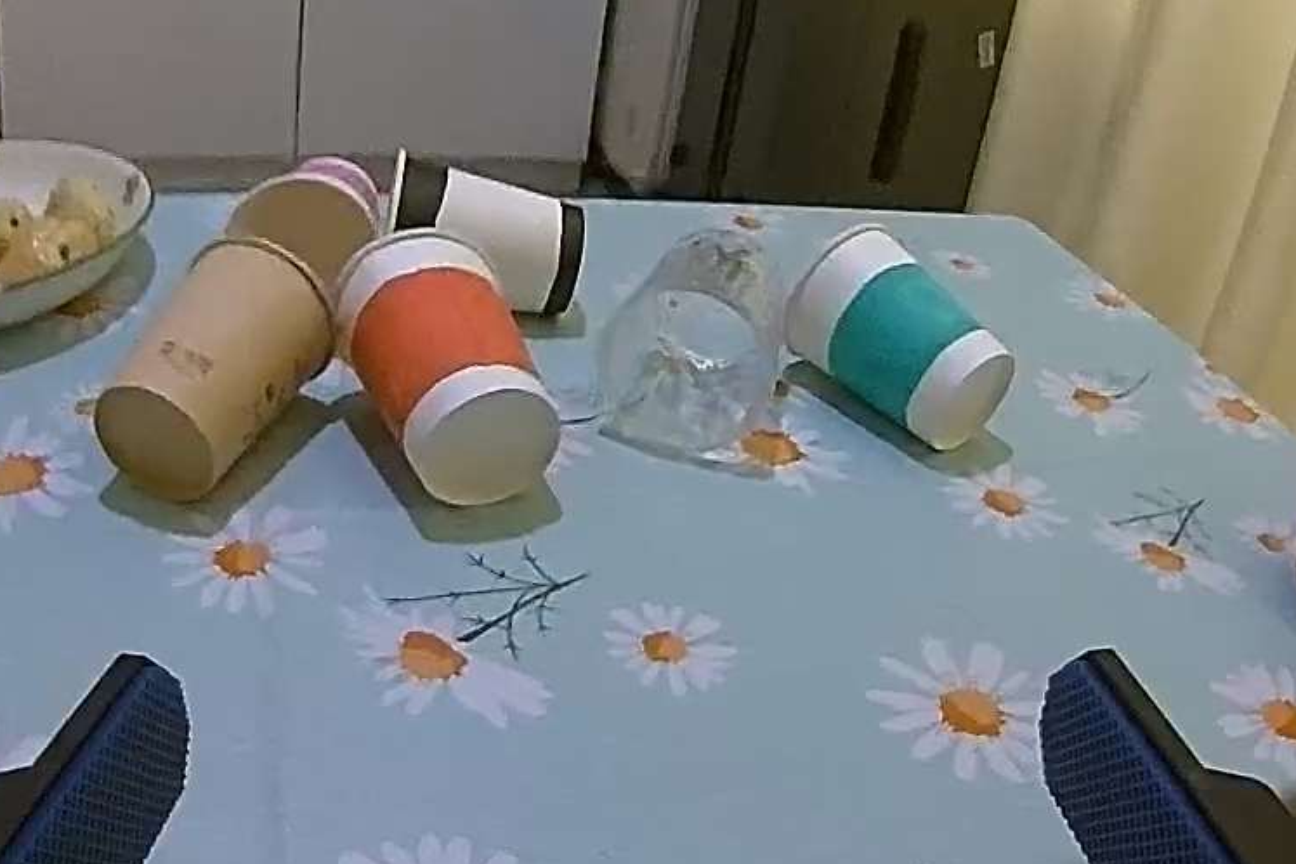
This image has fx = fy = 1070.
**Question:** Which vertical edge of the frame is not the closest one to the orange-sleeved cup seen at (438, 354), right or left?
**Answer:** Right.

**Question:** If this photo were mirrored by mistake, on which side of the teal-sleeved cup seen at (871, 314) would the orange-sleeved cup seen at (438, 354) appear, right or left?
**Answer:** Right.

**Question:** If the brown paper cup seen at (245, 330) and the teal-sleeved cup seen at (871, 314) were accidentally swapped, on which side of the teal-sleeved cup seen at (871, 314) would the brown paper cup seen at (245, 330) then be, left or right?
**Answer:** Right.

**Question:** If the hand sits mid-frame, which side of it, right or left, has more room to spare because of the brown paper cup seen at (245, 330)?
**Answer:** Right.

